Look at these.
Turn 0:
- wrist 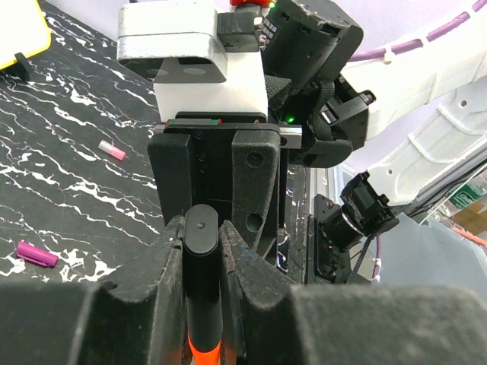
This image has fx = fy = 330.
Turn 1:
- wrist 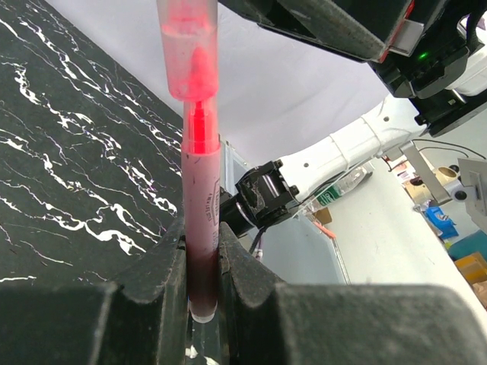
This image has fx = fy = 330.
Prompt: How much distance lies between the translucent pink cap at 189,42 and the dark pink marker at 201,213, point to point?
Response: 4.9cm.

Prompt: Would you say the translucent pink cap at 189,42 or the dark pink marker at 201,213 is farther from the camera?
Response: The dark pink marker.

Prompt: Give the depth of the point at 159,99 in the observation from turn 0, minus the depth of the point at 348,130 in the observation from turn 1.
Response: -30.4cm.

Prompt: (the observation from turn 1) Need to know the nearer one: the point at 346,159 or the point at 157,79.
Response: The point at 346,159.

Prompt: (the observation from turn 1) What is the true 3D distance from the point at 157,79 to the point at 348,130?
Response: 39.8cm.

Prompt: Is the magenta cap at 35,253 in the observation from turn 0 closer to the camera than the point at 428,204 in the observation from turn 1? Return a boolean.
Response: True

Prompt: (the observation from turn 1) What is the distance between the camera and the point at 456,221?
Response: 260.6cm.

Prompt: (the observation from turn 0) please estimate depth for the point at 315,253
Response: 56.0cm.

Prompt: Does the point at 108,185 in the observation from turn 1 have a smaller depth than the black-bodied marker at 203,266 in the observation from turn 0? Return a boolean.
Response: False

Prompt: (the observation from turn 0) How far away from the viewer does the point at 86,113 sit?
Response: 50.0cm.

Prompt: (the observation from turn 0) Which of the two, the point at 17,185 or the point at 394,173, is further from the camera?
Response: The point at 394,173.

